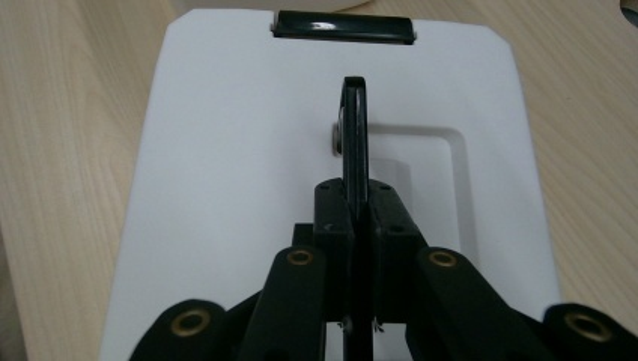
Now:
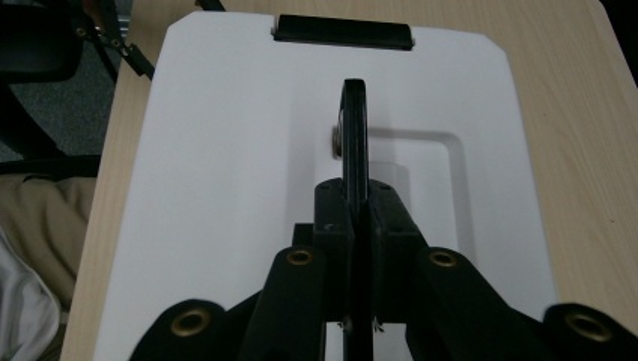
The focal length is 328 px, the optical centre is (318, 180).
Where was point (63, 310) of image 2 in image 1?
out of view
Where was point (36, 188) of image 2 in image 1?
out of view
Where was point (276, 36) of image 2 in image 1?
moved
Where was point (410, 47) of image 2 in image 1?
moved
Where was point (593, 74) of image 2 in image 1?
out of view
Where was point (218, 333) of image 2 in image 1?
on the gripper
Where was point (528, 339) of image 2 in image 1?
on the gripper
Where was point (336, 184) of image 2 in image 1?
moved
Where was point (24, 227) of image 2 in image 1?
out of view
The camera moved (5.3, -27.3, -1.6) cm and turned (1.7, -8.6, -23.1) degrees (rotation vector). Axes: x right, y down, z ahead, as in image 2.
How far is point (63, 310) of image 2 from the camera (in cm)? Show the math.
In image 1: out of view, so can't triangulate
Depth ≈ 35.8 cm
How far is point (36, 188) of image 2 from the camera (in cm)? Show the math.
In image 1: out of view, so can't triangulate
Depth ≈ 38.8 cm
